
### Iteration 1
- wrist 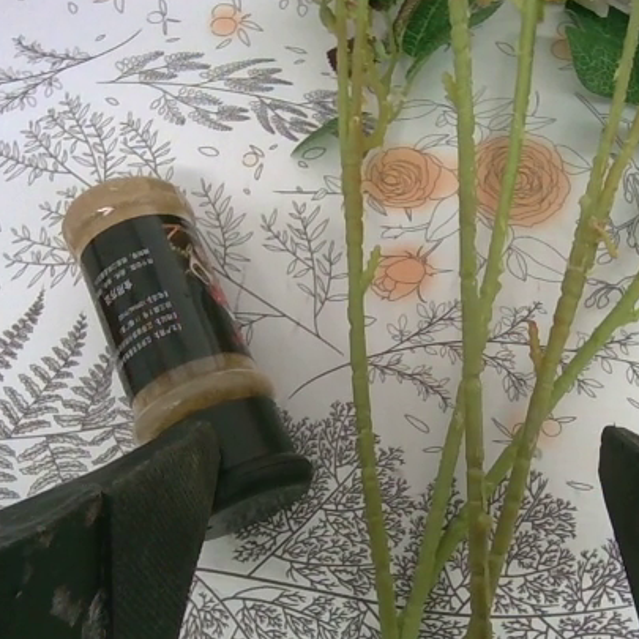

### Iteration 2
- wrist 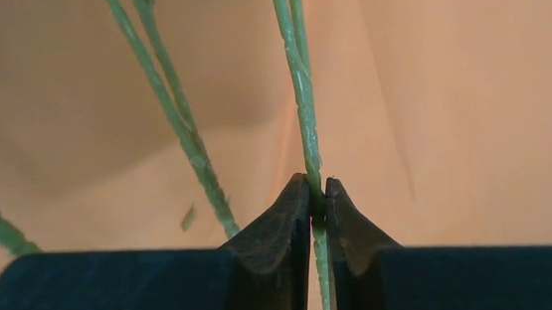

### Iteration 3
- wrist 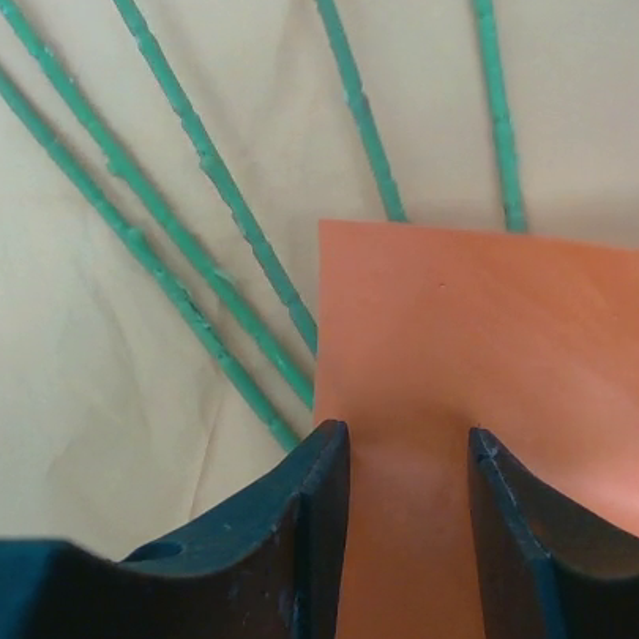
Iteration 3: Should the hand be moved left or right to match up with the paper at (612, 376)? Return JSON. {"estimate": "right"}
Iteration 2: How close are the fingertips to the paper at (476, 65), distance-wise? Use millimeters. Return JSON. {"estimate_mm": 145}

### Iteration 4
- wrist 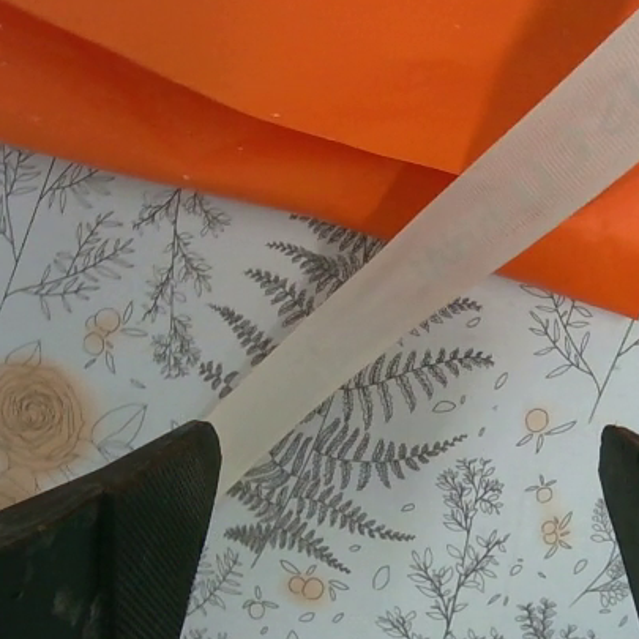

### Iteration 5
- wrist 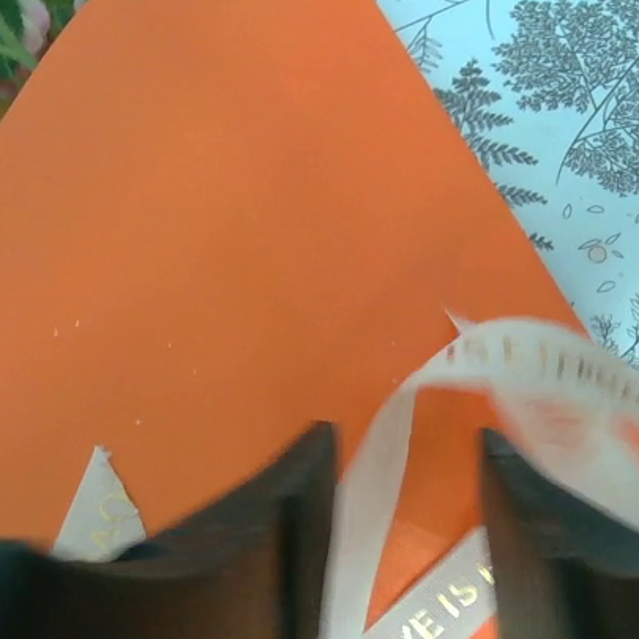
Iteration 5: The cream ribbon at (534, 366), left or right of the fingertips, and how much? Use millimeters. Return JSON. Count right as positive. {"right_mm": 40}

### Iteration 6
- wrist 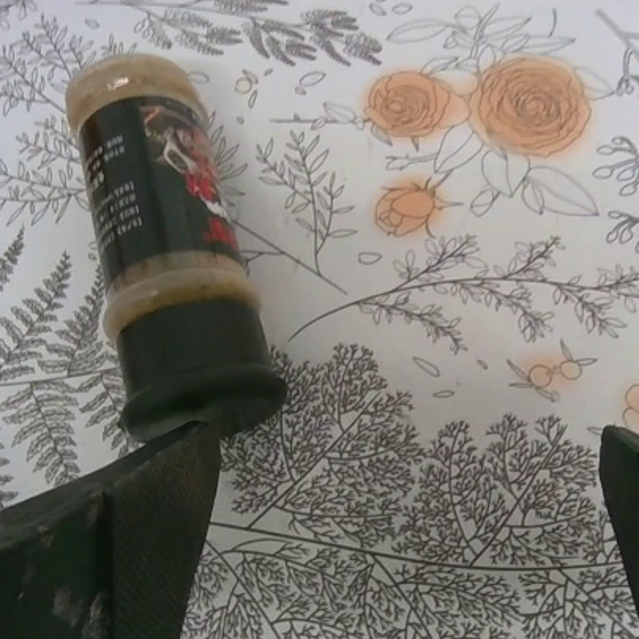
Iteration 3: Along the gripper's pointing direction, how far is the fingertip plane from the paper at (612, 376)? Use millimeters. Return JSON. {"estimate_mm": 15}
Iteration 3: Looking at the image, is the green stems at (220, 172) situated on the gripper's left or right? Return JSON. {"estimate": "left"}
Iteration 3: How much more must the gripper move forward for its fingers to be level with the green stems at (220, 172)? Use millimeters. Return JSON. {"estimate_mm": 65}
